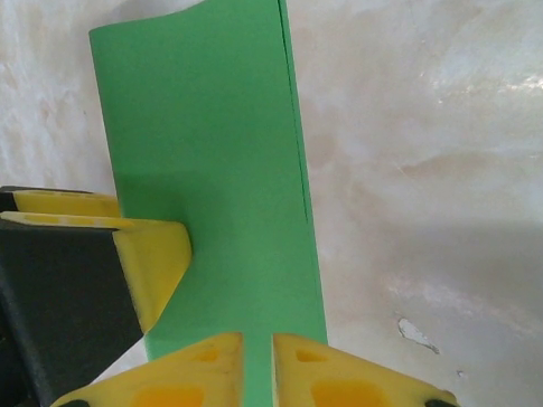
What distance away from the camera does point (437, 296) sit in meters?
0.11

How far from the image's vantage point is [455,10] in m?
0.09

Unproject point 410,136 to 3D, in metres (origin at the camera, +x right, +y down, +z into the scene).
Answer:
(0.033, -0.016, 0.107)

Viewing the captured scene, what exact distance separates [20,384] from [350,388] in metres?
0.11

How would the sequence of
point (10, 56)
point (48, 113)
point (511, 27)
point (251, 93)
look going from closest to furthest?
1. point (511, 27)
2. point (251, 93)
3. point (48, 113)
4. point (10, 56)

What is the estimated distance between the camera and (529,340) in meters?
0.10

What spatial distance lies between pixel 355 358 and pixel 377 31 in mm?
74

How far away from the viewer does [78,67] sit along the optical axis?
224 millimetres

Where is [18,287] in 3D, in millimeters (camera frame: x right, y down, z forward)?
(-70, 23, 119)

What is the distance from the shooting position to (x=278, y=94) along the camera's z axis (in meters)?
0.13

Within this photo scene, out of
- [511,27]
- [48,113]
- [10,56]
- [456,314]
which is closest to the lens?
[511,27]

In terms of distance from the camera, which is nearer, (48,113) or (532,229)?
(532,229)

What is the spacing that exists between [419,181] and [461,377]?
0.167ft

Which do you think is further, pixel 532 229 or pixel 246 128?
pixel 246 128

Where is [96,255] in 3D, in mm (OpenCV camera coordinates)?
(-52, 16, 130)

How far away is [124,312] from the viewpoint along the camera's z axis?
0.446ft

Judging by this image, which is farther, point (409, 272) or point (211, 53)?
point (211, 53)

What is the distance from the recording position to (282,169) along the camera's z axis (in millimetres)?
138

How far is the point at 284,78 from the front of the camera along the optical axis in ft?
0.42

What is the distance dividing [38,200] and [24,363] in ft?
0.26

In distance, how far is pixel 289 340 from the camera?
0.281ft

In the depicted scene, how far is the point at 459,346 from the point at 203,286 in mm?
98

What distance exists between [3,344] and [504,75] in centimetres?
14.5
